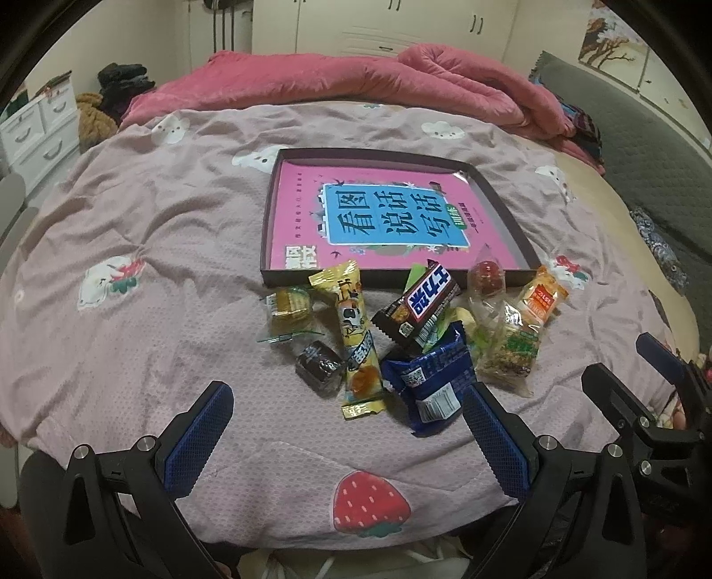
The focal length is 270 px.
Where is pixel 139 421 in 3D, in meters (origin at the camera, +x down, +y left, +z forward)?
(0.091, 0.166, 0.154)

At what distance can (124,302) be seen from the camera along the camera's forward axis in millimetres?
199

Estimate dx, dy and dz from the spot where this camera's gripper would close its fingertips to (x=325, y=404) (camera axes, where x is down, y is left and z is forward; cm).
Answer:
(3.7, 1.8, 6.1)

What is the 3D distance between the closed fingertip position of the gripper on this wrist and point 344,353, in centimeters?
8.3

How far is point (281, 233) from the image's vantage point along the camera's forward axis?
0.28m

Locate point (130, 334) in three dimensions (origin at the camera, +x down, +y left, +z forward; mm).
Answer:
(26, 196, 187)

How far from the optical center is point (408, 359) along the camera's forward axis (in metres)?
0.19

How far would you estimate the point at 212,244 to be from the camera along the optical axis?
0.27 metres

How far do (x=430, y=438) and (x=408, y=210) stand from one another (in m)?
0.26

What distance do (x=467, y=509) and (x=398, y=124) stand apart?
1.899 feet

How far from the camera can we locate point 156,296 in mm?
211

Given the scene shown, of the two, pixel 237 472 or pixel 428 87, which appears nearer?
pixel 237 472

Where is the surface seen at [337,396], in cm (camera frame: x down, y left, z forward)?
(6.7, 1.0, 19.6)

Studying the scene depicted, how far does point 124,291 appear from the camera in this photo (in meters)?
0.20

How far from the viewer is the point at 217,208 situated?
28.9 centimetres

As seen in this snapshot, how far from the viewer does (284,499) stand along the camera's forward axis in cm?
15.1

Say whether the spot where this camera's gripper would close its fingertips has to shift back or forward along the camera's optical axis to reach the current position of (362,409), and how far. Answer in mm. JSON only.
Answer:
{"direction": "forward", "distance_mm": 58}

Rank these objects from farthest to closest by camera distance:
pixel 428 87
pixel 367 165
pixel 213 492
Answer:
1. pixel 428 87
2. pixel 367 165
3. pixel 213 492

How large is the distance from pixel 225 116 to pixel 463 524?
0.67 metres

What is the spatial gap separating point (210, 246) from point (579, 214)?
66.2 cm

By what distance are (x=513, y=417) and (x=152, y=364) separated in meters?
0.24

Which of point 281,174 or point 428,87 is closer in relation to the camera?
point 281,174

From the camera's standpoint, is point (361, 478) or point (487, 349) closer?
point (361, 478)

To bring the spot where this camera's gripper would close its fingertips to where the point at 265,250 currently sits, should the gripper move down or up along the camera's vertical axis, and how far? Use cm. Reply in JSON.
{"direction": "up", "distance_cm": 8.3}

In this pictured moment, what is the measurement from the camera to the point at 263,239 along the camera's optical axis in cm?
23.3

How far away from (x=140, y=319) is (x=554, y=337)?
41.4 centimetres

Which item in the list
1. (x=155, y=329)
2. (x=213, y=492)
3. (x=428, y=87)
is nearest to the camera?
(x=213, y=492)
